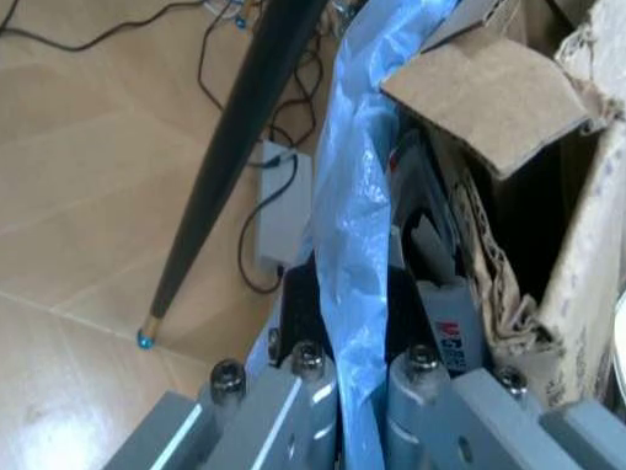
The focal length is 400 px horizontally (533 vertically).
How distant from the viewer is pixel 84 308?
728mm

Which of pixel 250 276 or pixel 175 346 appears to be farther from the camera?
pixel 250 276

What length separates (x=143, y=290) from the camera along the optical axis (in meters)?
0.786

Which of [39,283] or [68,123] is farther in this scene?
[68,123]

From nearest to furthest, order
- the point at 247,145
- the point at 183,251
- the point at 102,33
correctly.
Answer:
the point at 247,145, the point at 183,251, the point at 102,33

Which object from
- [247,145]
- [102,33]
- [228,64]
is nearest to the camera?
[247,145]

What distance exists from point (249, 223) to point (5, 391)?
1.692ft

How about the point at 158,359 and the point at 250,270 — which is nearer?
the point at 158,359

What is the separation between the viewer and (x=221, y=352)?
0.803 meters

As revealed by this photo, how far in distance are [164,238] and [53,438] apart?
341mm

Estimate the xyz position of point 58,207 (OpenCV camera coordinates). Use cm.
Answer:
(-49.9, -4.0, 78.0)

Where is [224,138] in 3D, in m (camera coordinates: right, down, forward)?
(-0.100, -0.081, 0.455)

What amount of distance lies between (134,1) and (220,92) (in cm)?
28.7

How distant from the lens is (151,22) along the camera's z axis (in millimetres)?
1064

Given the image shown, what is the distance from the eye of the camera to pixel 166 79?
1015 millimetres

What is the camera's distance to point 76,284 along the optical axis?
0.740m

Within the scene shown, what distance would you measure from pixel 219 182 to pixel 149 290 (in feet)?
1.282

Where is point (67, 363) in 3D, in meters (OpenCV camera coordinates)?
(-0.428, 0.168, 0.682)

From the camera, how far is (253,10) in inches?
49.45

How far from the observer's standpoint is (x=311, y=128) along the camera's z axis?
3.828 ft

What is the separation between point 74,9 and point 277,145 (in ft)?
1.781

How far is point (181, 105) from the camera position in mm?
1002

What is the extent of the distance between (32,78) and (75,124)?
11.9 centimetres
